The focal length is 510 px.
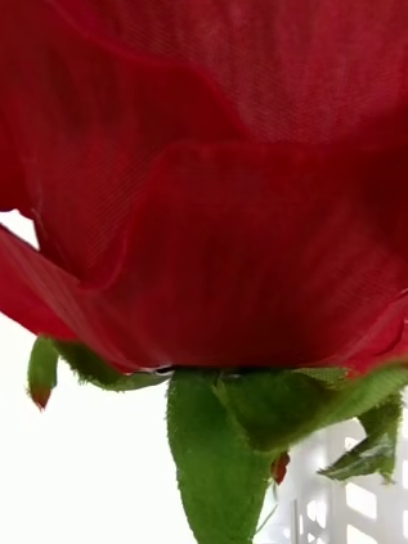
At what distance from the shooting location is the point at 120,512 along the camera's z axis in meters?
0.227

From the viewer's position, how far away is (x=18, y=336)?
21.0 cm

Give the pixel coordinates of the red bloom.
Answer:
(243, 140)

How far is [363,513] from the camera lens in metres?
0.256

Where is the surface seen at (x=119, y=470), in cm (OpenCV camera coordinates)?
(-3.9, 9.1, 22.7)

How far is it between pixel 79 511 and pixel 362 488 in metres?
0.144

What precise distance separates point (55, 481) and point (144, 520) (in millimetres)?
48

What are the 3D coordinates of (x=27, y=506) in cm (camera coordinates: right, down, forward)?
(-7.5, 10.0, 21.0)

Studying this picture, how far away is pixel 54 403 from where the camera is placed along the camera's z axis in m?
0.214

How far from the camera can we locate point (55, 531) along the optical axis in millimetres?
216

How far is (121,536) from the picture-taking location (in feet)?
0.748

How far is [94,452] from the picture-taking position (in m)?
0.223

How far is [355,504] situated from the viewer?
0.851 ft

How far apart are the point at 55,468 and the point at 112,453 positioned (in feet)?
0.082

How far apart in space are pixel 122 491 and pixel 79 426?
3.9 cm
